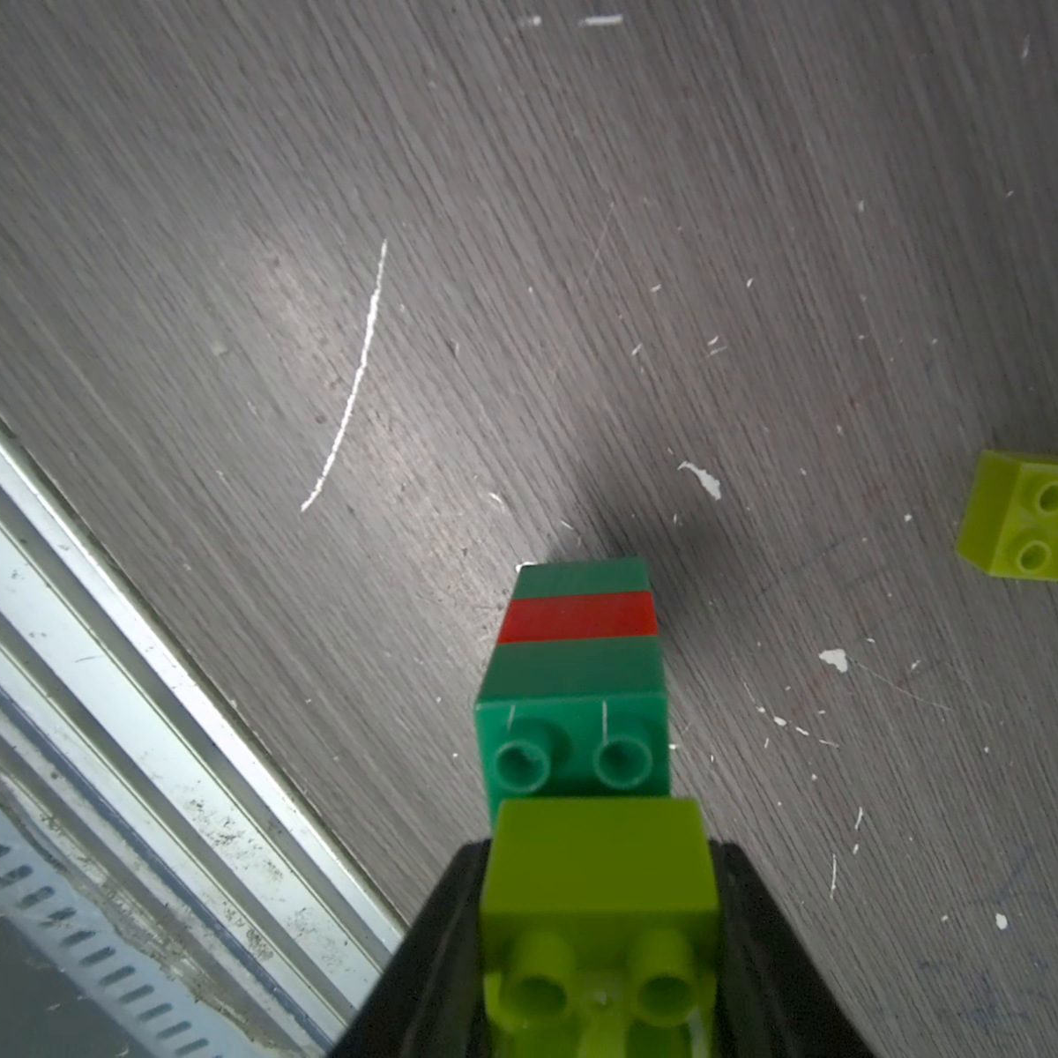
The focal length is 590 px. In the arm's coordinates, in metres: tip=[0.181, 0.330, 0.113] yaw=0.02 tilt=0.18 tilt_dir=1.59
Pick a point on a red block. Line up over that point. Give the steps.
Red block: at (575, 614)
Where the gripper would land: (618, 872)
Offset right in the picture ~ -0.009 m
Offset up in the picture ~ 0.026 m
Picture right, in the arm's axes = (cos(yaw), sin(yaw)) = (cos(0.02), sin(0.02)) = (1.000, 0.020)
Picture up, in the arm's axes = (-sin(yaw), cos(yaw)) = (-0.020, 1.000)
Move = offset right * picture right + offset up * picture up = -0.009 * (1.000, 0.020) + 0.026 * (-0.020, 1.000) = (-0.010, 0.026) m
Goal = tip + move = (0.181, 0.330) + (-0.010, 0.026) = (0.171, 0.356) m
Distance to move = sqrt((-0.010)**2 + 0.026**2) = 0.028 m
Already lined up (within 0.02 m)? 0.028 >= 0.02, so no
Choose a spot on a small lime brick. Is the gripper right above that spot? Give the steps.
Small lime brick: at (1045, 504)
Where the gripper would land: (618, 872)
Offset right in the picture ~ 0.117 m
Offset up in the picture ~ 0.038 m
Picture right, in the arm's axes = (cos(yaw), sin(yaw)) = (cos(0.02), sin(0.02)) = (1.000, 0.020)
Picture up, in the arm's axes = (-sin(yaw), cos(yaw)) = (-0.020, 1.000)
Move = offset right * picture right + offset up * picture up = 0.117 * (1.000, 0.020) + 0.038 * (-0.020, 1.000) = (0.116, 0.040) m
Goal = tip + move = (0.181, 0.330) + (0.116, 0.040) = (0.297, 0.370) m
Distance to move = sqrt(0.116**2 + 0.040**2) = 0.123 m
Lined up (within 0.02 m)? 0.123 >= 0.02, so no
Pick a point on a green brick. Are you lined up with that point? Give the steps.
Green brick: at (569, 714)
Where the gripper would land: (618, 872)
Offset right in the picture ~ -0.008 m
Offset up in the picture ~ 0.023 m
Picture right, in the arm's axes = (cos(yaw), sin(yaw)) = (cos(0.02), sin(0.02)) = (1.000, 0.020)
Picture up, in the arm's axes = (-sin(yaw), cos(yaw)) = (-0.020, 1.000)
Move = offset right * picture right + offset up * picture up = -0.008 * (1.000, 0.020) + 0.023 * (-0.020, 1.000) = (-0.008, 0.023) m
Goal = tip + move = (0.181, 0.330) + (-0.008, 0.023) = (0.173, 0.353) m
Distance to move = sqrt((-0.008)**2 + 0.023**2) = 0.024 m
Lined up (within 0.02 m)? 0.024 >= 0.02, so no
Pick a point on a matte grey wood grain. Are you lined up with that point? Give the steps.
Matte grey wood grain: at (128, 185)
Where the gripper would land: (618, 872)
Offset right in the picture ~ -0.130 m
Offset up in the picture ~ 0.115 m
Picture right, in the arm's axes = (cos(yaw), sin(yaw)) = (cos(0.02), sin(0.02)) = (1.000, 0.020)
Picture up, in the arm's axes = (-sin(yaw), cos(yaw)) = (-0.020, 1.000)
Move = offset right * picture right + offset up * picture up = -0.130 * (1.000, 0.020) + 0.115 * (-0.020, 1.000) = (-0.132, 0.112) m
Goal = tip + move = (0.181, 0.330) + (-0.132, 0.112) = (0.049, 0.442) m
Distance to move = sqrt((-0.132)**2 + 0.112**2) = 0.173 m
Lined up (within 0.02 m)? 0.173 >= 0.02, so no
